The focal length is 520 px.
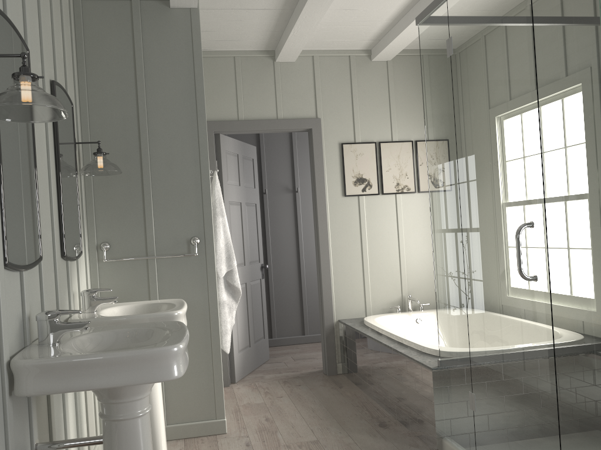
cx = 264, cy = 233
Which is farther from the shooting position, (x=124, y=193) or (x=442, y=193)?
(x=124, y=193)

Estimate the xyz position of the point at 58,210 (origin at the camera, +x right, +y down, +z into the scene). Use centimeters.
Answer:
(-96, -11, 243)

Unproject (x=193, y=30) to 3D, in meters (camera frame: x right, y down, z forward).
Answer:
(-0.44, -1.27, 3.26)

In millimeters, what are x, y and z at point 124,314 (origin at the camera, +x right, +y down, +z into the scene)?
(-763, 446, 2824)

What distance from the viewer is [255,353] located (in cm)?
476

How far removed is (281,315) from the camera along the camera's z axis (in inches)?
224

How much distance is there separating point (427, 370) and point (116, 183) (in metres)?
2.11

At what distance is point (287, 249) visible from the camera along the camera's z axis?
18.8 ft

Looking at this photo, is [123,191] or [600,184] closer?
[600,184]

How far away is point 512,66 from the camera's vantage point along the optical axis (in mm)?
2049

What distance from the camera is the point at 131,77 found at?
10.5 ft

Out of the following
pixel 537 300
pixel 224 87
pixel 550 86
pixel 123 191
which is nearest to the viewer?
pixel 550 86

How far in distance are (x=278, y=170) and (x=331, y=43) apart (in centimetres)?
172

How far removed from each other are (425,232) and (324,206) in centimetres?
95

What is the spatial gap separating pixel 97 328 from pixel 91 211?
4.00ft

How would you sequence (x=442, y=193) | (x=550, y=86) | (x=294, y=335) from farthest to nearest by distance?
(x=294, y=335) > (x=442, y=193) > (x=550, y=86)

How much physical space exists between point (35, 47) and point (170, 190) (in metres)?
1.22

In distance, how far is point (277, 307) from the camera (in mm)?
5693

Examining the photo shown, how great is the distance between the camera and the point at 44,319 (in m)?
1.81

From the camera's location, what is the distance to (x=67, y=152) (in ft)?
8.63

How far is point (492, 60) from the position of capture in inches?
85.6

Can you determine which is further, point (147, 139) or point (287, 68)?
point (287, 68)

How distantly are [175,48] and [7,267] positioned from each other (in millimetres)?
2064
